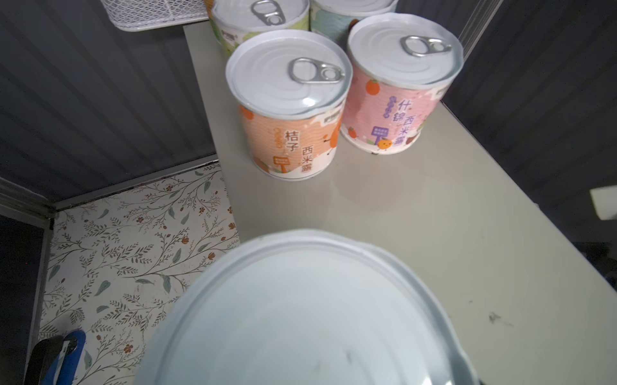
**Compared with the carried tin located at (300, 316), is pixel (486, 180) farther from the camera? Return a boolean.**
True

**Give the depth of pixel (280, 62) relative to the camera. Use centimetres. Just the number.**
13.5

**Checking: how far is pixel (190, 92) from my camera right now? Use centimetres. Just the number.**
46.7

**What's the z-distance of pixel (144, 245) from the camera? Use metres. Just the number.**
0.491

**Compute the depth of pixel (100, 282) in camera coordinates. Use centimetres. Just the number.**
45.5

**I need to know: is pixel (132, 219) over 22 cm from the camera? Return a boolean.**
True

